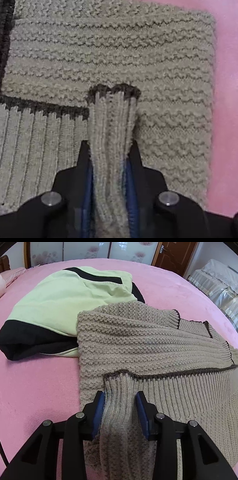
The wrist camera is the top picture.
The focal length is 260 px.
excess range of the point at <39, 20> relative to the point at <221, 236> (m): 0.097
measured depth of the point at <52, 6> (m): 0.176
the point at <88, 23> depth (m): 0.164
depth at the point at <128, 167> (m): 0.107
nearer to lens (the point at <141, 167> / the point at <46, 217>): point at <46, 217>
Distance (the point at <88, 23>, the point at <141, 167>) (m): 0.107
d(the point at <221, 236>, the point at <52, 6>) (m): 0.180
